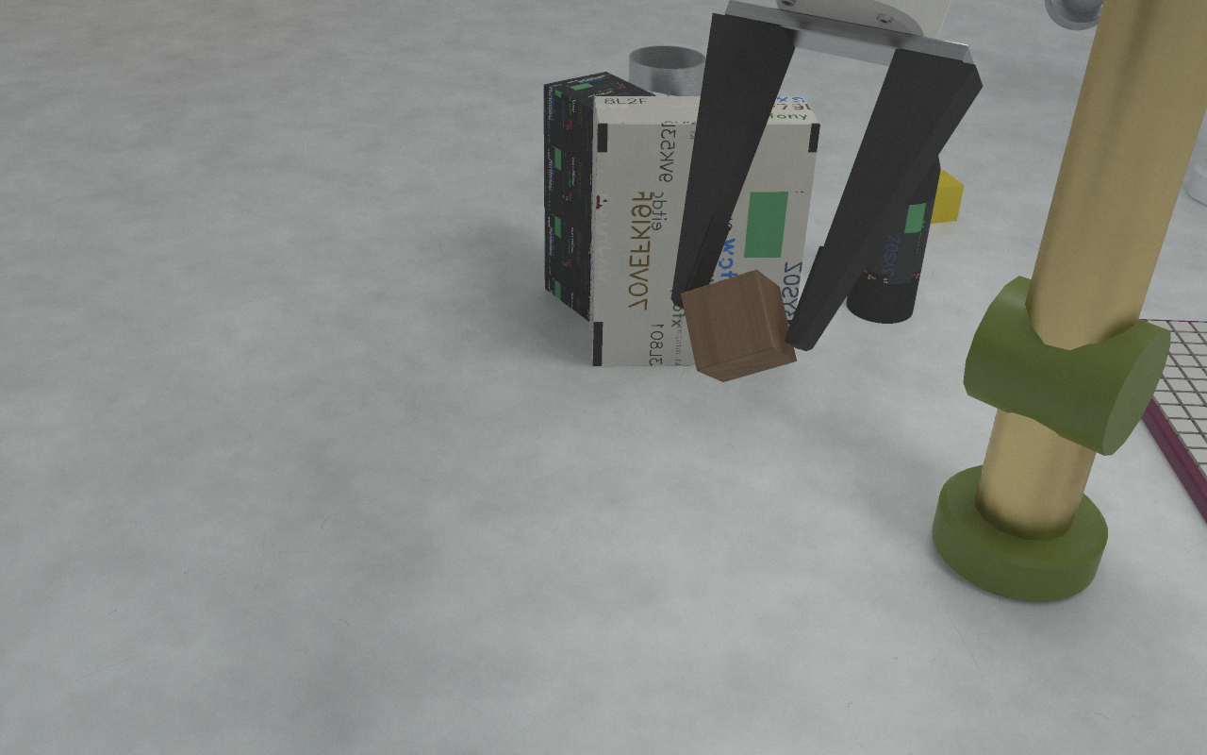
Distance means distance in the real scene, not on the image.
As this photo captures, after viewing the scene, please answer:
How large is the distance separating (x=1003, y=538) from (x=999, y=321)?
0.145 metres

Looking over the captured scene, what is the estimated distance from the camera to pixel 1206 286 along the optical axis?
1094mm

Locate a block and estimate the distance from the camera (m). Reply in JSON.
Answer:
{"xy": [737, 327], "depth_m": 0.378}

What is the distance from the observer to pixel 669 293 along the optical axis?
91.6 cm

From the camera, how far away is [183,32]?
169.1cm

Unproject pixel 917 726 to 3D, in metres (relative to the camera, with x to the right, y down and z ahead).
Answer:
(0.176, 0.196, 0.645)

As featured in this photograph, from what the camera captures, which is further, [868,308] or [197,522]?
[868,308]

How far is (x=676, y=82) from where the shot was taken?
4.321 feet

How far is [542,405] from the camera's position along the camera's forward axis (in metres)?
0.902

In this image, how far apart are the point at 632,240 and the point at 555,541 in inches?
9.95

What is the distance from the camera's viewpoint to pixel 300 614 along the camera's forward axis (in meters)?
0.707

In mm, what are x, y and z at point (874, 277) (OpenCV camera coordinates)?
(236, -87, 1001)

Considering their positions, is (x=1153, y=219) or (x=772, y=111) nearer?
(x=1153, y=219)

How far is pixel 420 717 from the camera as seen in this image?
64.2 centimetres

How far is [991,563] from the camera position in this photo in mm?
722

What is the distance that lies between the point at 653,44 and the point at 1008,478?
44.75 inches

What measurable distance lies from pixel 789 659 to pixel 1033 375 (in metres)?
0.219
